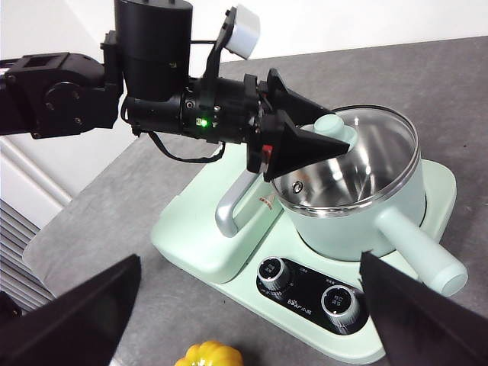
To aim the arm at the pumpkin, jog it 0.044 metres to the left and 0.240 metres down.
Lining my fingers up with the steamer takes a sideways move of 0.099 metres to the right.
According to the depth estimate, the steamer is 0.315 metres from the camera.
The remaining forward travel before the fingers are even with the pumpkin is 0.177 metres.
